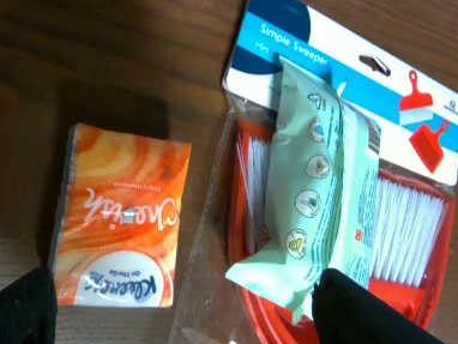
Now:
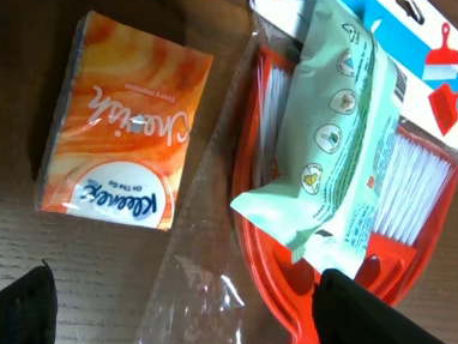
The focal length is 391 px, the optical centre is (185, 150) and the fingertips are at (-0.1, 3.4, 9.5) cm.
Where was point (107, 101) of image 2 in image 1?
[99, 200]
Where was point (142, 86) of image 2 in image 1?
[129, 182]
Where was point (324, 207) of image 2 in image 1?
[313, 269]
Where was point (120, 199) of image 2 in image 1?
[121, 285]
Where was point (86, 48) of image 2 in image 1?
[77, 156]
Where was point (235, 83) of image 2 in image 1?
[219, 158]
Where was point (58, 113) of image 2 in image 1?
[58, 214]
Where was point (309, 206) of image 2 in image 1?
[298, 270]
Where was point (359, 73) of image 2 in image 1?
[330, 137]
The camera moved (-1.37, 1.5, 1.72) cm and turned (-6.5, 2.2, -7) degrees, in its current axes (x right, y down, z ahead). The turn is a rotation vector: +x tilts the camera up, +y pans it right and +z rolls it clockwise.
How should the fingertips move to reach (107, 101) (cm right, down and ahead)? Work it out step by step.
In image 1: (99, 200)
Lens distortion: small
Corrected for the turn = (99, 200) rotated by (6.5, -2.2, 7) degrees = (81, 144)
Parallax in y = 144 − 101 = 43 px
Pixels from centre = 144 − 150 = -6 px
Depth = (focal length × move down − pixels from centre × move ahead) ÷ parallax = (391 × 1.5 − (-6) × 1.72) ÷ 43 = (586.5 − (-10.32)) ÷ 43 = 596.82 ÷ 43 = 13.9 cm
Right of the camera = (x − centre x) × depth ÷ focal length = (107 − 185) × 13.9 ÷ 391 = -2.8 cm
Down from the camera = (y − centre y) × depth ÷ focal length = (101 − 150) × 13.9 ÷ 391 = -1.7 cm
Offset = (right, down, depth) − fingertips = (-2.8, -1.7, 13.9) − (-0.1, 3.4, 9.5) = (-2.7, -5.1, 4.4) cm
If I closed now, would that point be between the fingertips? no
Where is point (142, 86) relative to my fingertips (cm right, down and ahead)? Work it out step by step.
In image 1: (129, 182)
Lens distortion: small
Corrected for the turn = (129, 182) rotated by (6.5, -2.2, 7) degrees = (113, 130)
Parallax in y = 130 − 86 = 44 px
Pixels from centre = 130 − 150 = -20 px
Depth = (focal length × move down − pixels from centre × move ahead) ÷ parallax = (391 × 1.5 − (-20) × 1.72) ÷ 44 = (586.5 − (-34.4)) ÷ 44 = 620.9 ÷ 44 = 14.1 cm
Right of the camera = (x − centre x) × depth ÷ focal length = (142 − 185) × 14.1 ÷ 391 = -1.6 cm
Down from the camera = (y − centre y) × depth ÷ focal length = (86 − 150) × 14.1 ÷ 391 = -2.3 cm
Offset = (right, down, depth) − fingertips = (-1.6, -2.3, 14.1) − (-0.1, 3.4, 9.5) = (-1.5, -5.7, 4.6) cm
If I closed now, would that point be between the fingertips? no
